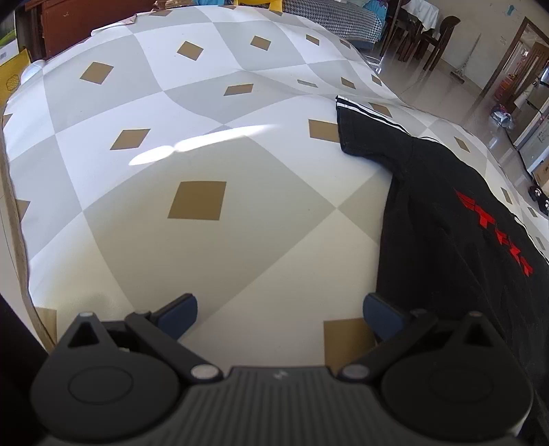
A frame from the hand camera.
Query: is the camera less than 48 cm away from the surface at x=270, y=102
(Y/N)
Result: Y
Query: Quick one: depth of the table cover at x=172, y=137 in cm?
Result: 27.3
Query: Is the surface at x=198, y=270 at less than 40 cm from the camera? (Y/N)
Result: Y
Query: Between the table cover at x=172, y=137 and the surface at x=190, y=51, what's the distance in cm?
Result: 26.5
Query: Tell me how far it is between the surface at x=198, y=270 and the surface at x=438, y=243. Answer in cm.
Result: 21.8
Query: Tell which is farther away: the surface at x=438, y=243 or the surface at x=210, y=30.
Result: surface at x=210, y=30
